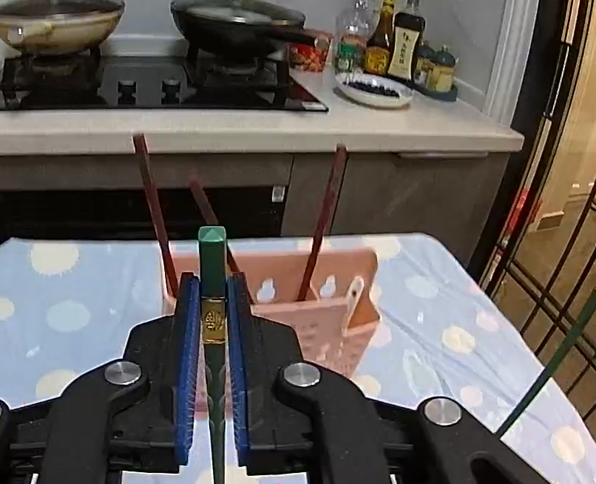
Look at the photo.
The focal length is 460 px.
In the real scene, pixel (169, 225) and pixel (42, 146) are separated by 30.0 cm, point to point.
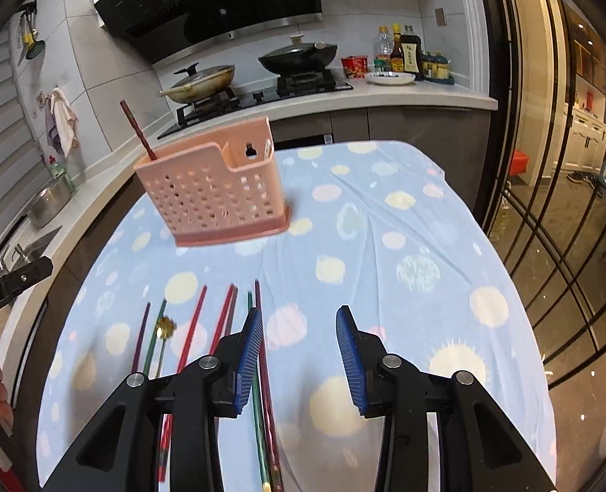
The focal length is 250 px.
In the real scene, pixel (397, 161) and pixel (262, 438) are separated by 47.2 cm, point to point.
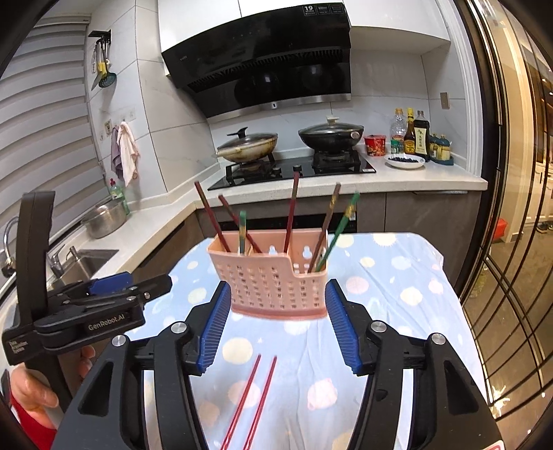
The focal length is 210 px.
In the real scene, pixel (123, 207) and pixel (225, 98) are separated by 81.7 cm, point to point.
